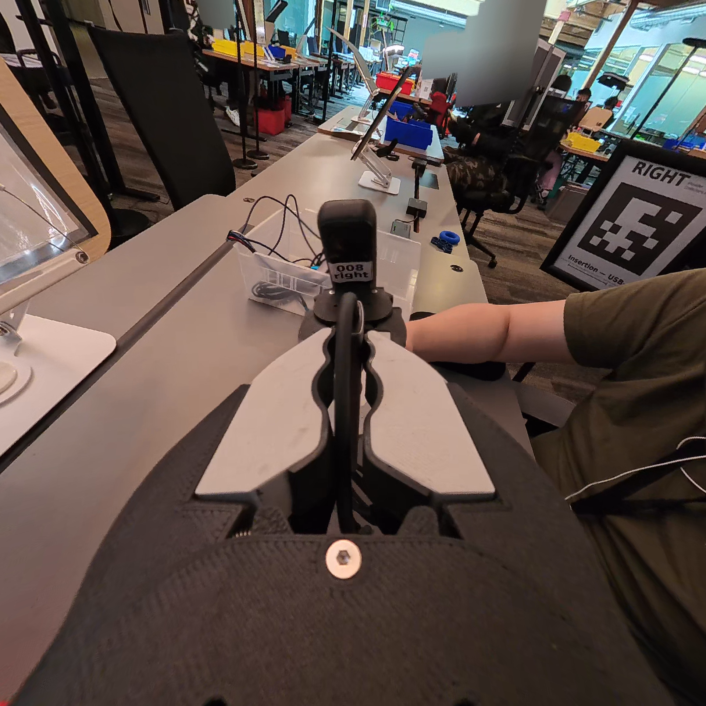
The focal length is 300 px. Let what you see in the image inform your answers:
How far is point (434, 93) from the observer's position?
3.357 meters

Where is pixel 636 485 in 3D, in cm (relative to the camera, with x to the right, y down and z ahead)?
(30.9, 14.5, 32.3)

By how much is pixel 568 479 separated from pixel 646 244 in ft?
1.963

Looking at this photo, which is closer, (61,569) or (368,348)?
(368,348)

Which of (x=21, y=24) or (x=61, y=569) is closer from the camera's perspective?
(x=61, y=569)

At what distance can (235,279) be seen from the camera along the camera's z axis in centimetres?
56.2

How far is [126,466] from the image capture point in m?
0.306

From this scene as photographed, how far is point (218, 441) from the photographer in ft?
0.247

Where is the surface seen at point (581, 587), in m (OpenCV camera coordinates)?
(0.038, 0.039, 0.050)

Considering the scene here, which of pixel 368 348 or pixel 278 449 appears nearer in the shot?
pixel 278 449

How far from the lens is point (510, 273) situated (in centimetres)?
246.2

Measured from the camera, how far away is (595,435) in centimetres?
38.9

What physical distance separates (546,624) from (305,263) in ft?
2.166

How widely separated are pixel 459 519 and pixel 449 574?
1.3 centimetres

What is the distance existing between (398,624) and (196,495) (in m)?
0.046

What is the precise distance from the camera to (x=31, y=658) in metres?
0.209

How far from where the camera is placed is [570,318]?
40.1 centimetres
